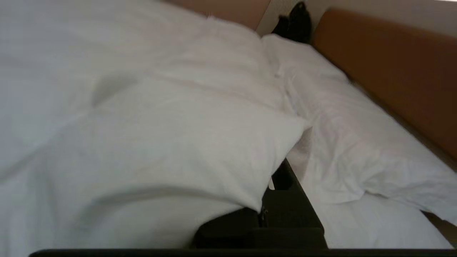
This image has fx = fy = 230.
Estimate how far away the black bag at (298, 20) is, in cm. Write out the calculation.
Physical size ≈ 27.7 cm
Edge pixels: (280, 15), (312, 25)
Size in the image = √((312 − 280)² + (25 − 15)²) = 34 px
Depth = focal length × physical size / size in the image = 230 × 27.7 / 34 = 187.4 cm
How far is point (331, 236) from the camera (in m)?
0.48
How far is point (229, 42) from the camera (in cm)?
115.8
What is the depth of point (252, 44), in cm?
132.7
